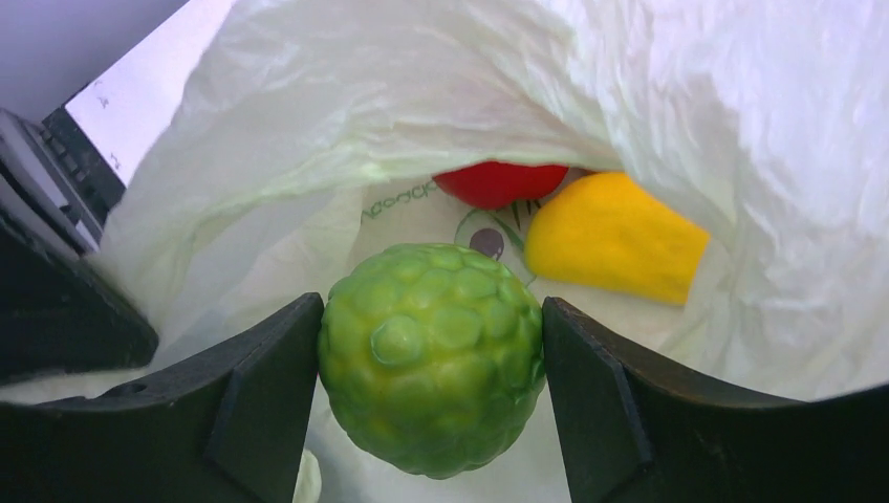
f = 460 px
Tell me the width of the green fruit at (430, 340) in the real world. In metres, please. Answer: 0.063 metres or so.
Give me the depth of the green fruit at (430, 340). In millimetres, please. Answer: The camera is 113 millimetres from the green fruit at (430, 340).
